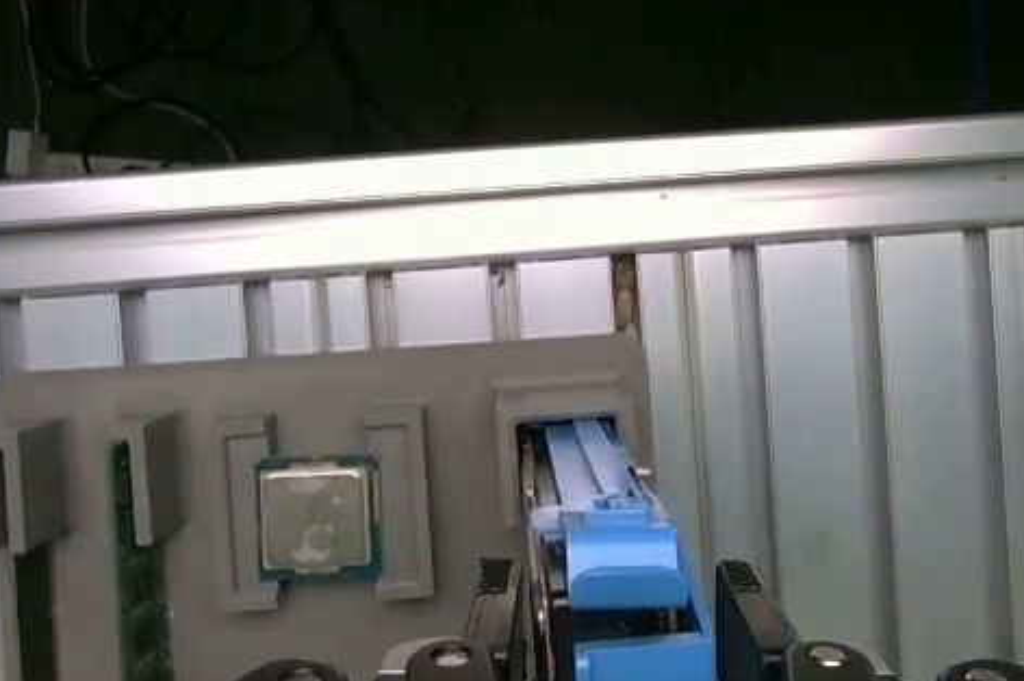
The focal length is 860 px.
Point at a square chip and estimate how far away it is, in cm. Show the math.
Position in the image: (320, 512)
Edge pixels: (316, 459), (320, 578)
Span in the image = sqrt((320 - 316)^2 + (578 - 459)^2) = 119 px
Actual span ≈ 3.6 cm
Depth = focal length * actual span / span in the image = 860 * 3.6 / 119 = 26.0 cm
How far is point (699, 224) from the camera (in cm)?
28.3
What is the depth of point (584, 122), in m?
1.115
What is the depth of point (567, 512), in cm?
15.5
